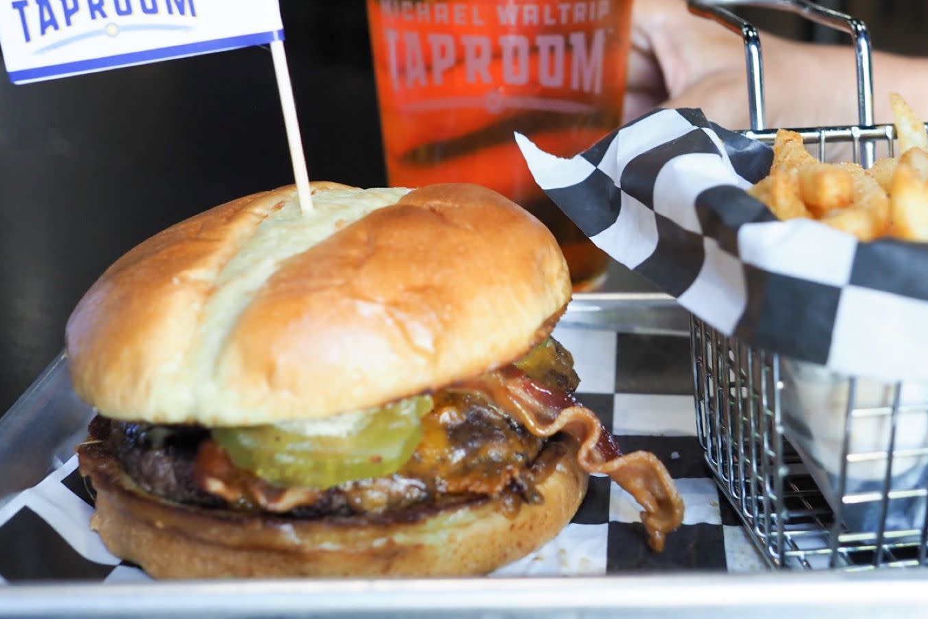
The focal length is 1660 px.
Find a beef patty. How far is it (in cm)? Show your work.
Pixel: (426, 477)
Edge pixels: (87, 444), (539, 440)
Size in pixels = √((539 − 87)² + (444 − 440)²) = 452 px
Physical size ≈ 10.1 cm
Distance from the camera = focal length × physical size ÷ size in pixels = 1660 × 10.1 ÷ 452 = 37.1 cm
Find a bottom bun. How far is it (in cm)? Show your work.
Pixel: (334, 536)
Edge pixels: (98, 531), (575, 512)
Size in pixels = √((575 − 98)² + (531 − 512)²) = 477 px
Physical size ≈ 10.2 cm
Distance from the camera = focal length × physical size ÷ size in pixels = 1660 × 10.2 ÷ 477 = 35.5 cm
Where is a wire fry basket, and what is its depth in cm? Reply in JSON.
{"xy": [920, 432], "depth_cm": 35.2}
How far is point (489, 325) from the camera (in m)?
0.368
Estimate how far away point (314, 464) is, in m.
0.354
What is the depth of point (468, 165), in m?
0.505
